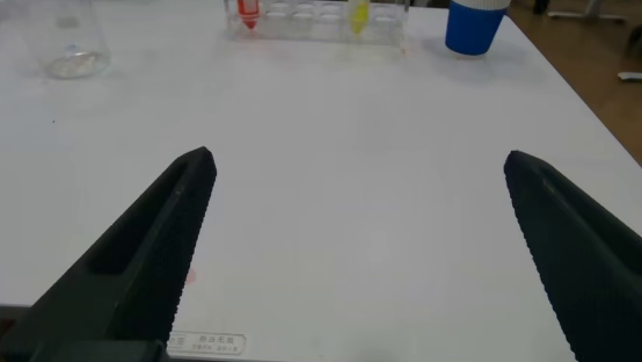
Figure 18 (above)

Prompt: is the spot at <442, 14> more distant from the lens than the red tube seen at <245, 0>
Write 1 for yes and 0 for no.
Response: 1

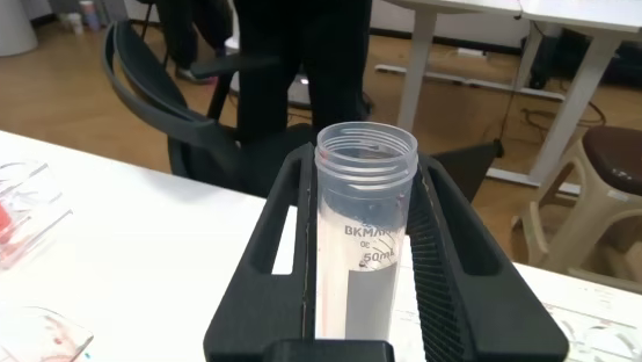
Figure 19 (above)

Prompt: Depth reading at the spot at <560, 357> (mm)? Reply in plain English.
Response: In this image, the depth of the spot at <560, 357> is roughly 85 mm.

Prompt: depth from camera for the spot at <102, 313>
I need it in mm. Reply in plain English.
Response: From the viewpoint of this photo, the spot at <102, 313> is 333 mm away.

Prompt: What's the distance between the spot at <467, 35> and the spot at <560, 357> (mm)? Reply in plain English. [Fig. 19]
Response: Measured point to point, the spot at <467, 35> and the spot at <560, 357> are 3214 mm apart.

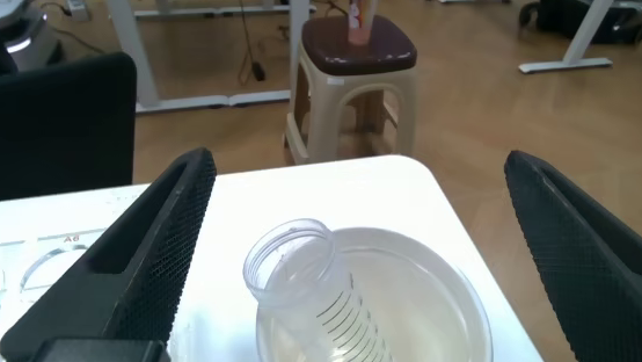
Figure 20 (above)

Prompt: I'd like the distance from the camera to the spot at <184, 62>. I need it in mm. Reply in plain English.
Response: The range from the camera to the spot at <184, 62> is 1817 mm.

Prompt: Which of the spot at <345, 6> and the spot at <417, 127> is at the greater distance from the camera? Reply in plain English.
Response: Measured from the camera, the farther of the spot at <345, 6> and the spot at <417, 127> is the spot at <345, 6>.

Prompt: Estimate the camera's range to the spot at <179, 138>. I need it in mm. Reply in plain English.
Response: Along the camera's viewing axis, the spot at <179, 138> is 1419 mm out.

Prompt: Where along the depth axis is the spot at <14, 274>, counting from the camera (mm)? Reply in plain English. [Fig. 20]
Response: From the lens, the spot at <14, 274> is about 211 mm away.

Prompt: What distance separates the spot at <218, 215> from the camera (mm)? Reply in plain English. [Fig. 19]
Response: The spot at <218, 215> has a depth from the camera of 425 mm.

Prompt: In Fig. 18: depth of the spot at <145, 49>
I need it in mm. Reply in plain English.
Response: The camera sees the spot at <145, 49> at a depth of 491 mm.

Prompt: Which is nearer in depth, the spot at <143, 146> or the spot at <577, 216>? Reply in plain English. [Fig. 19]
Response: The spot at <143, 146> and the spot at <577, 216> differ in depth, and the closer of them is the spot at <577, 216>.

